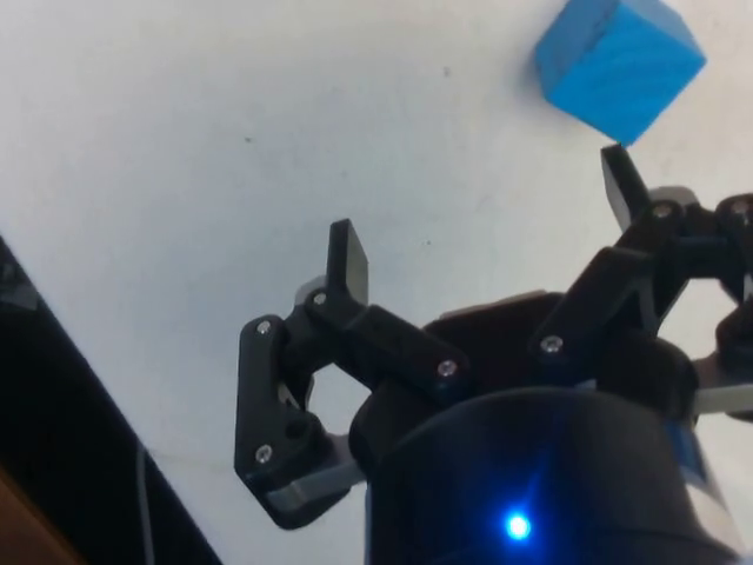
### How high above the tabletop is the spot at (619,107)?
2.0 inches.

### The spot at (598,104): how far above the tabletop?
2.0 inches.

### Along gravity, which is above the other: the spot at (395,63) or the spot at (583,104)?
The spot at (583,104).

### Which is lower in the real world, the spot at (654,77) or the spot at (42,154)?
The spot at (42,154).

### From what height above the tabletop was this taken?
13.6 inches.

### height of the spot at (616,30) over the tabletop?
2.0 inches.

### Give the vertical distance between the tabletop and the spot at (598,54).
2.0 inches.

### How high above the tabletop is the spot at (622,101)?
2.0 inches.

